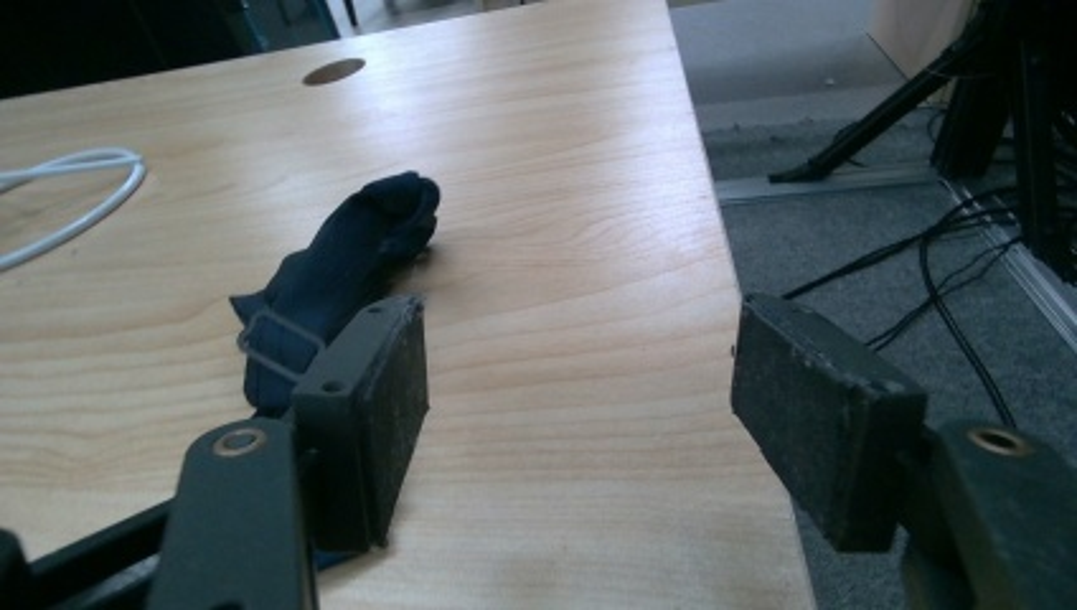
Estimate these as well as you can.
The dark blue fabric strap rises 35 mm from the work surface.
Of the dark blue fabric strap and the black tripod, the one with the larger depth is the black tripod.
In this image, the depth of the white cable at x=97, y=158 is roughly 372 mm.
